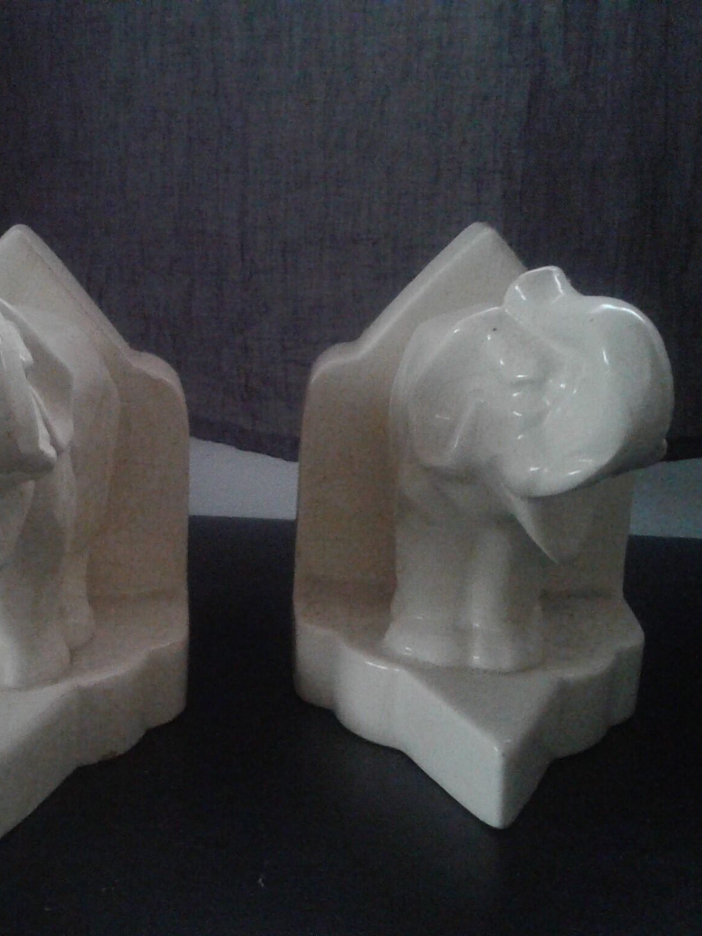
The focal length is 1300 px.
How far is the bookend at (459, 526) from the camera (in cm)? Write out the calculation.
Edge pixels: (506, 243), (443, 789)
Physical size ~ 17.0 cm
Size in the image = sqrt((506 - 443)**2 + (789 - 243)**2) = 550 px
Depth = focal length * physical size / size in the image = 1300 * 17.0 / 550 = 40.2 cm
